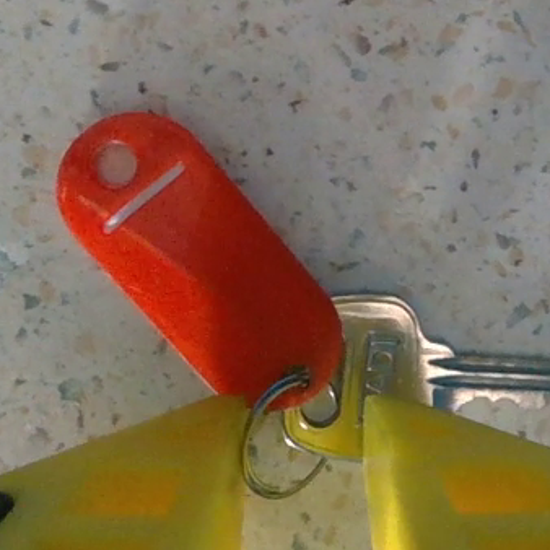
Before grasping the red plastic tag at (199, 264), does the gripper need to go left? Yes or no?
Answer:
yes
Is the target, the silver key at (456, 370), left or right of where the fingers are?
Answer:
Right for the silver key at (456, 370).
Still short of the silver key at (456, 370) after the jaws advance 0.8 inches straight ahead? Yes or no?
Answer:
no
